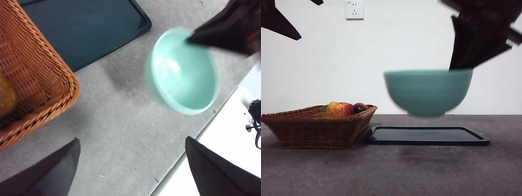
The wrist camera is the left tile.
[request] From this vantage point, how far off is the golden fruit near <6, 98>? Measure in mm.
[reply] 239
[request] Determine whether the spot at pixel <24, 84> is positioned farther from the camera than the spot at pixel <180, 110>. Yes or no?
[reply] yes
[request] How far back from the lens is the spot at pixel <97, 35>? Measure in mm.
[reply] 377
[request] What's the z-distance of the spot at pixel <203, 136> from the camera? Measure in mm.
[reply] 403
